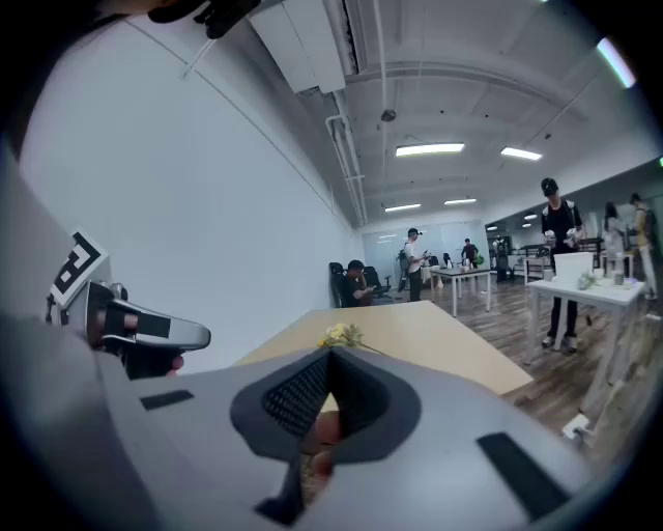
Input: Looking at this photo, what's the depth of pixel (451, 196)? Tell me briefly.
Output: 4.48 m.
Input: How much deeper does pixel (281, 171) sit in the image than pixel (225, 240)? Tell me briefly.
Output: By about 0.52 m.
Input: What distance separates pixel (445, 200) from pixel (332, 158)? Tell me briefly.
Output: About 4.36 m, straight-line.
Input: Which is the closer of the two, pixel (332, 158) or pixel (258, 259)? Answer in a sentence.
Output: That's pixel (258, 259).
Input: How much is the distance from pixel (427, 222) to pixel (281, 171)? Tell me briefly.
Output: Best guess: 5.17 m.
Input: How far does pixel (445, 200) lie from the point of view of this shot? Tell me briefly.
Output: 4.54 m.
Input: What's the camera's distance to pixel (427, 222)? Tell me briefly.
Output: 4.73 m.
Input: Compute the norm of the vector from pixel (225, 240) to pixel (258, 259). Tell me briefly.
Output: Roughly 0.24 m in a straight line.
